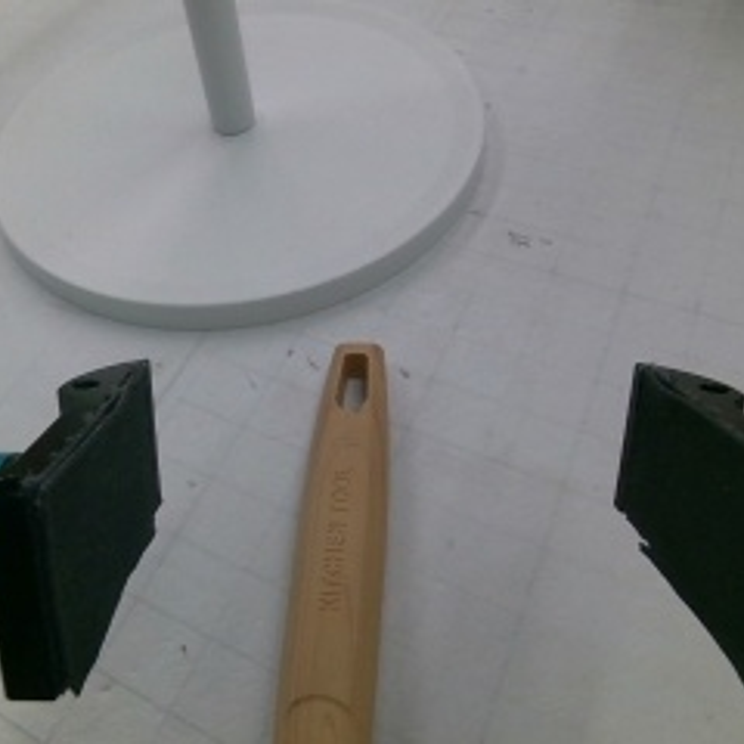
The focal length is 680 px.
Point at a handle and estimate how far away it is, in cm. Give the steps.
Position in the image: (339, 528)
Endpoints: (299, 542), (385, 548)
Size in the image = √((385 − 299)² + (548 − 542)²) = 86 px
Real size ≈ 2.2 cm
Distance from the camera = focal length × real size / size in the image = 680 × 2.2 / 86 = 17.4 cm
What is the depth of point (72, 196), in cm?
27.0
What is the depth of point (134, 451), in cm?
9.1
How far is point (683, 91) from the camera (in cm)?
29.7
